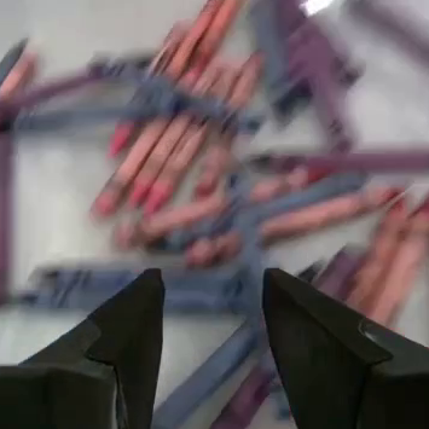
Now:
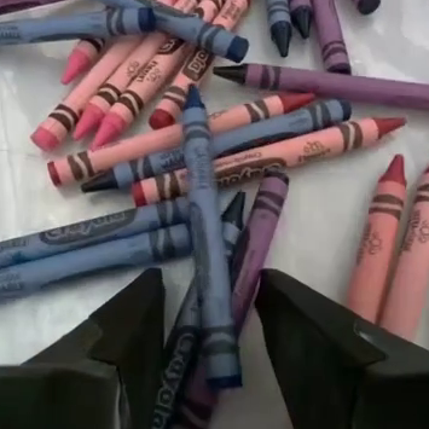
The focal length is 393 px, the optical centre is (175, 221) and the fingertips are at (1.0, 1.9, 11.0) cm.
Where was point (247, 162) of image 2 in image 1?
[280, 226]
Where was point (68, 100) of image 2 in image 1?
[119, 175]
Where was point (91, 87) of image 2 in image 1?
[136, 161]
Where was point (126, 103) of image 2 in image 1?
[167, 174]
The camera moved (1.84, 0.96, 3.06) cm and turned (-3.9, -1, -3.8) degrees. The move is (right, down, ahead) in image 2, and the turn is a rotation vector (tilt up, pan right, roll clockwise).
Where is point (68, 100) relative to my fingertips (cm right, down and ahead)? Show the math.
In image 1: (119, 175)
Lens distortion: small
Corrected for the turn = (119, 175) rotated by (3.9, 1, 3.8) degrees = (130, 144)
Shift in x = 130 - 68 = 62 px
Pixels from centre = 130 - 175 = -45 px
Depth = (focal length · move right - pixels from centre · move ahead) / shift = (393 · 1.84 - (-45) · 3.06) / 62 = (723.12 - (-137.7)) / 62 = 860.82 / 62 = 13.9 cm
Right of the camera = (x - centre x) · depth / focal length = (68 - 175) · 13.9 / 393 = -3.8 cm
Down from the camera = (y - centre y) · depth / focal length = (100 - 221) · 13.9 / 393 = -4.3 cm
From the fingertips = (right, down, depth) - fingertips = (-3.8, -4.3, 13.9) - (1.0, 1.9, 11.0) = (-4.8, -6.2, 2.9) cm
If I closed now, would that point be between the fingertips? no
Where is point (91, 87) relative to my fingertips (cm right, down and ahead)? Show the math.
In image 1: (136, 161)
Lens distortion: small
Corrected for the turn = (136, 161) rotated by (3.9, 1, 3.8) degrees = (147, 131)
Shift in x = 147 - 91 = 56 px
Pixels from centre = 147 - 175 = -28 px
Depth = (focal length · move right - pixels from centre · move ahead) / shift = (393 · 1.84 - (-28) · 3.06) / 56 = (723.12 - (-85.68)) / 56 = 808.8 / 56 = 14.4 cm
Right of the camera = (x - centre x) · depth / focal length = (91 - 175) · 14.4 / 393 = -3.1 cm
Down from the camera = (y - centre y) · depth / focal length = (87 - 221) · 14.4 / 393 = -4.9 cm
From the fingertips = (right, down, depth) - fingertips = (-3.1, -4.9, 14.4) - (1.0, 1.9, 11.0) = (-4.1, -6.8, 3.4) cm
If I closed now, would that point be between the fingertips? no
